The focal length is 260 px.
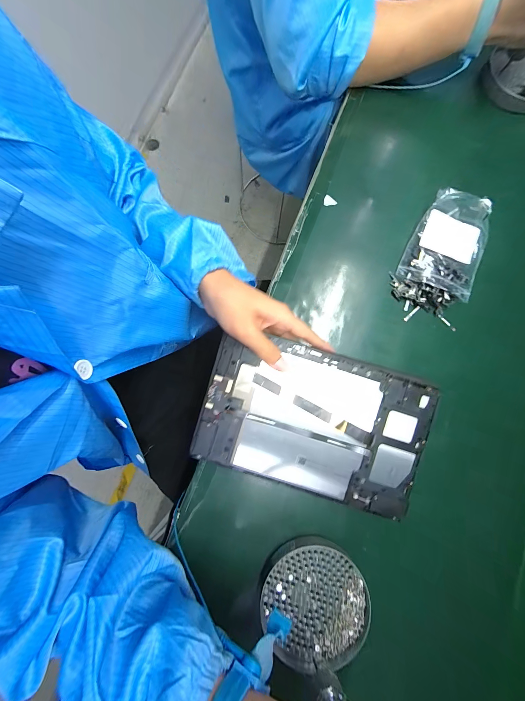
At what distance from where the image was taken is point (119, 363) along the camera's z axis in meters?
0.297

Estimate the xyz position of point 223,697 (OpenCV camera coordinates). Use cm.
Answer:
(-2.7, 24.2, 18.0)

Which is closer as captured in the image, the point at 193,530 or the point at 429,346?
the point at 193,530

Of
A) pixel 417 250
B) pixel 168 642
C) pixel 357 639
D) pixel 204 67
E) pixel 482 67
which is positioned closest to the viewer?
pixel 168 642

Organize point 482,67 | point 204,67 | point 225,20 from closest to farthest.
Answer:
point 482,67 → point 225,20 → point 204,67

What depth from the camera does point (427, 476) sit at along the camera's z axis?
1.006 ft

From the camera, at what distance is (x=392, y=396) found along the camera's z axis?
280 mm

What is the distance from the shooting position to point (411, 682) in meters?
0.271

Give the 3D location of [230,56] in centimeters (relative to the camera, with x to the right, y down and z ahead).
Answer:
(-6.6, -61.2, 53.7)

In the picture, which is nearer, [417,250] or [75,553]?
[75,553]

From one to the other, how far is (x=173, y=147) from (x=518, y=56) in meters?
1.473

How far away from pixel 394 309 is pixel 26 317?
375 mm

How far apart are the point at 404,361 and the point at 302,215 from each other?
24.5cm

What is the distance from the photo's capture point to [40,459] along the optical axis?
22.3cm

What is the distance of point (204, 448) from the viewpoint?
0.919 feet

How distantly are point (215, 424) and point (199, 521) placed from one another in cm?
12.1

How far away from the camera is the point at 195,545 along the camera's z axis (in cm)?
29.2

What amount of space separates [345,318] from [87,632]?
393 millimetres

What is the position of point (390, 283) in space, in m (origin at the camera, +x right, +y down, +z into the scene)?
(0.173, -0.091, 0.347)

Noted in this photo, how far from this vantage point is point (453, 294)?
33.6 cm

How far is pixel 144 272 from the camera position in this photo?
0.248 metres

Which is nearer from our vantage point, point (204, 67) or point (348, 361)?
point (348, 361)

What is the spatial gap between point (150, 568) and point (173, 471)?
0.236 m
